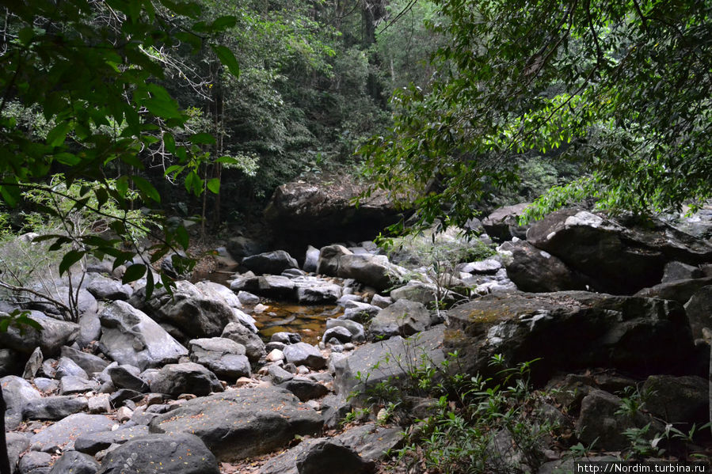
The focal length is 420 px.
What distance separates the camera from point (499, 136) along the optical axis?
10.7ft

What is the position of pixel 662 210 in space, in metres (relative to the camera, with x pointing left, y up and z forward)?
(-3.88, 0.33, 5.37)

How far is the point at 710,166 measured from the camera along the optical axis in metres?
3.61

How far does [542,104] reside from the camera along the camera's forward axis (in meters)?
2.87

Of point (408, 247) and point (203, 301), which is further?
point (408, 247)

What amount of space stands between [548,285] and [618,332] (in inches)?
183

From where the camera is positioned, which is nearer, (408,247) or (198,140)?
(198,140)

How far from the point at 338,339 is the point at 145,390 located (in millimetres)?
3310

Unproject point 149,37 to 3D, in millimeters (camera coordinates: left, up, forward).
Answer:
(470, 453, 964)

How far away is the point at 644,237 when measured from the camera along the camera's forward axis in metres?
7.32

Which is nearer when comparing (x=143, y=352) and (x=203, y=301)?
(x=143, y=352)

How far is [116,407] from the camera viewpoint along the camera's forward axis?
499 cm

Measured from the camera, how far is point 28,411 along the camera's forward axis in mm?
4480

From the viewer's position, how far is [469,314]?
4.40 metres

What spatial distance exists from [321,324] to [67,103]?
27.6 ft

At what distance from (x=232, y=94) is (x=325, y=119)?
5680 mm

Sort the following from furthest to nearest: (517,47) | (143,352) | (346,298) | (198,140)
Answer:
(346,298) > (143,352) > (517,47) > (198,140)

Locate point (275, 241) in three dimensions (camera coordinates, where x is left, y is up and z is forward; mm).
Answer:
(3230, -190, 16969)

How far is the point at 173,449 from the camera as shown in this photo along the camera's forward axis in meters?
3.06

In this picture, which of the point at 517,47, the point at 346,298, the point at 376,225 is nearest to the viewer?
the point at 517,47

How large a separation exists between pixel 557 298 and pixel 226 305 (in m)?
5.83

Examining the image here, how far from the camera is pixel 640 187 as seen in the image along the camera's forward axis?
393 centimetres

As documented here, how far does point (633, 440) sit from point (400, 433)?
4.87ft
